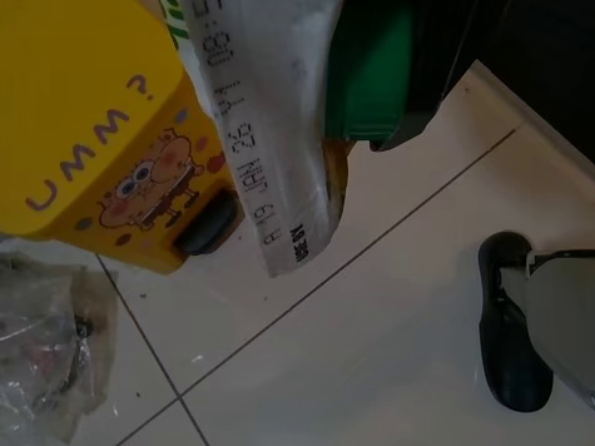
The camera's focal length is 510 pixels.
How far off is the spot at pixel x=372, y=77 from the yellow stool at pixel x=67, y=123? About 388mm
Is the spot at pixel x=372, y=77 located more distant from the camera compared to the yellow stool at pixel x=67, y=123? No
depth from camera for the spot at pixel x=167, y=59 About 399mm
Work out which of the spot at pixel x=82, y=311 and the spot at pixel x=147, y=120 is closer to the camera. The spot at pixel x=147, y=120
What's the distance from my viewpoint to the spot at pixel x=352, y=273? About 646mm
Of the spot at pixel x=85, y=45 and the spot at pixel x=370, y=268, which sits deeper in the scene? The spot at pixel x=370, y=268
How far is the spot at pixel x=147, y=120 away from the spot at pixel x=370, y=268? About 355mm
